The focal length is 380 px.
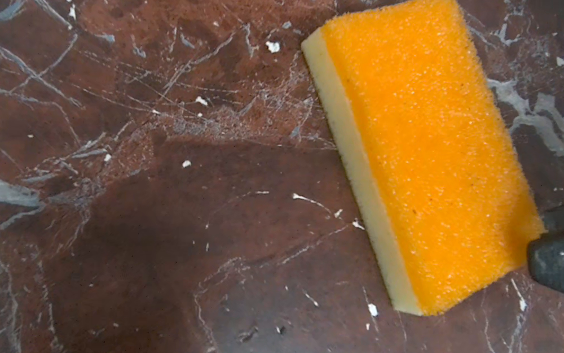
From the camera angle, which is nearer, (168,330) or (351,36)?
(168,330)

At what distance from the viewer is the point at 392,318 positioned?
17.9cm

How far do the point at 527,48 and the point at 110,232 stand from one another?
237 millimetres

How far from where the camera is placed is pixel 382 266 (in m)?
0.18

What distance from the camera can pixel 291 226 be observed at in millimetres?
164

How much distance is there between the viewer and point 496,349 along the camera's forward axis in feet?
0.66

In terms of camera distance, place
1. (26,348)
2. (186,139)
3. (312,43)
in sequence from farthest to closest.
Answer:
1. (312,43)
2. (186,139)
3. (26,348)

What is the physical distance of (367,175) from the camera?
0.553ft

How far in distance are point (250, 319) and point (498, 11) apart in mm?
205

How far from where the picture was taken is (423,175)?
171mm

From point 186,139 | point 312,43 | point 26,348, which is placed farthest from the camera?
point 312,43

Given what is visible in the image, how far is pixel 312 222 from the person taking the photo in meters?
0.17

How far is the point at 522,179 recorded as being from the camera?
0.20m

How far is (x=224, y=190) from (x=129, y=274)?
4.8cm

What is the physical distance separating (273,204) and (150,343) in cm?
7.0

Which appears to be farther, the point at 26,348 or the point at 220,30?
the point at 220,30

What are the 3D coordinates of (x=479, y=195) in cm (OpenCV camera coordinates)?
(7.8, 0.8, 18.2)

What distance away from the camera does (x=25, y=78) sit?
125mm

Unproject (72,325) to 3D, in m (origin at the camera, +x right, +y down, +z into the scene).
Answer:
(-0.073, 0.049, 0.120)

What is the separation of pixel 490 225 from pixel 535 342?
0.07 meters

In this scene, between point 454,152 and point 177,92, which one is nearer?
point 177,92

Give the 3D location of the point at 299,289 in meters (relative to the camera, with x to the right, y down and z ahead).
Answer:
(0.005, 0.043, 0.161)

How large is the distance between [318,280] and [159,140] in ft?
0.28
